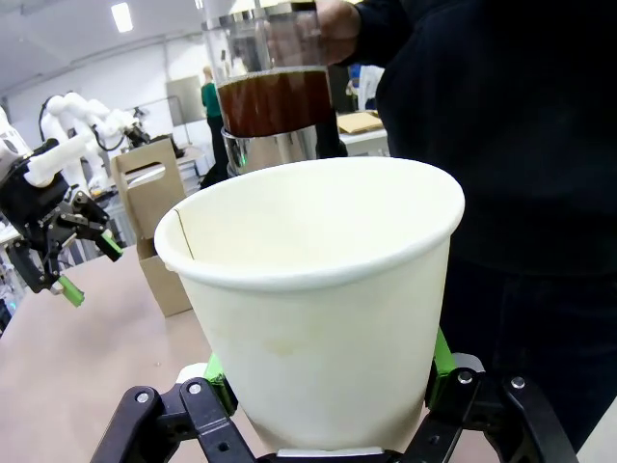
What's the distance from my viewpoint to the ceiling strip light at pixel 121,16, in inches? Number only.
129.3
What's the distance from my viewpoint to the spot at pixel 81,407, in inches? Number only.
11.9
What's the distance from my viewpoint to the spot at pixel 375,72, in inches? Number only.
118.3
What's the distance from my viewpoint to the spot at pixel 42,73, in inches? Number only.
163.6
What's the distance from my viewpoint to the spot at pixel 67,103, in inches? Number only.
60.8
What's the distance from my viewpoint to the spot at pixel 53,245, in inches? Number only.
12.7
